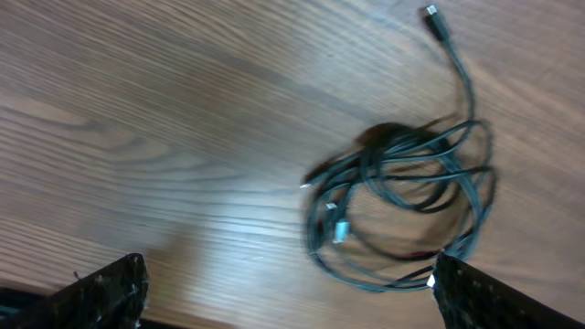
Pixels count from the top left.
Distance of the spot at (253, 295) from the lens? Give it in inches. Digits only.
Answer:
12.6
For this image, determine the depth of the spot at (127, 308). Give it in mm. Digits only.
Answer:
86
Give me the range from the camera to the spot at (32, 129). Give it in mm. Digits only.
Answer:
243
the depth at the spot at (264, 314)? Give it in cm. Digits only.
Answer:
33.1
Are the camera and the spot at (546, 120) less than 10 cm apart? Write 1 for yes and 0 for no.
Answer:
0
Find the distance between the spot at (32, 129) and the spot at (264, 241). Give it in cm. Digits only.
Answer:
22.1
